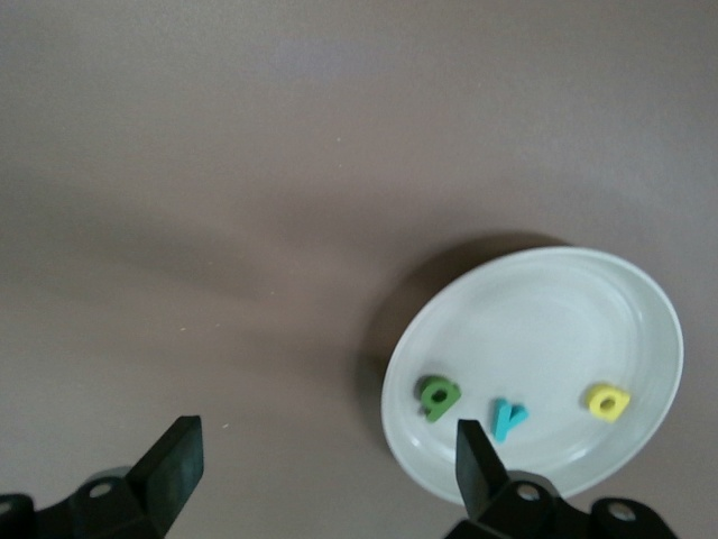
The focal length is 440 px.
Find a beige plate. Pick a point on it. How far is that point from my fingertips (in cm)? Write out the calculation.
Where the fingertips would meet: pixel (333, 429), depth ≈ 16.4 cm
Beige plate: pixel (539, 337), depth ≈ 28.8 cm
Ahead = object depth − fingertip depth = 28.8 − 16.4 = 12.4 cm
Right of the fingertips ≈ 12.9 cm
Down from the fingertips ≈ -1.6 cm
Straight-line distance = √(ahead² + right² + down²) = √(12.4² + 12.9² + (-1.6)²) = 18.0 cm
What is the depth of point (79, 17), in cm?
20.9
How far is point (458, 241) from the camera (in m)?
0.27
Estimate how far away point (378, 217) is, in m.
0.26
